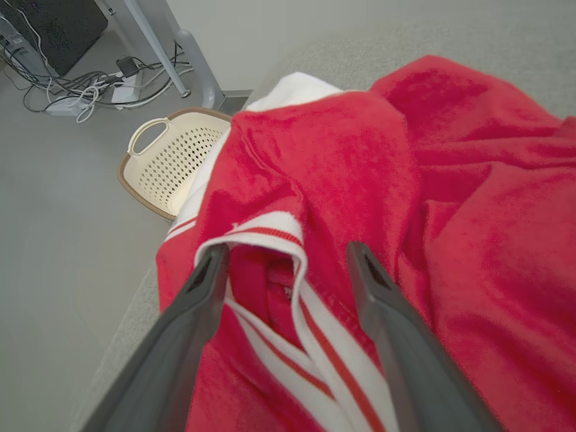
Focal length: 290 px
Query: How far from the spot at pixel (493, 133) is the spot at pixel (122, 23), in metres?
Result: 1.993 metres
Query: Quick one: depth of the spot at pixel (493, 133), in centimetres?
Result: 12.6 centimetres
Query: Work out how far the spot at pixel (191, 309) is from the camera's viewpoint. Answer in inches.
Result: 2.9 inches
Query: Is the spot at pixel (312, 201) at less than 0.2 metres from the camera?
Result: yes
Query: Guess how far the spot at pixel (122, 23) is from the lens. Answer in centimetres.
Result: 157.4 centimetres
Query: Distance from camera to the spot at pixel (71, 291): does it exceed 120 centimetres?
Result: no
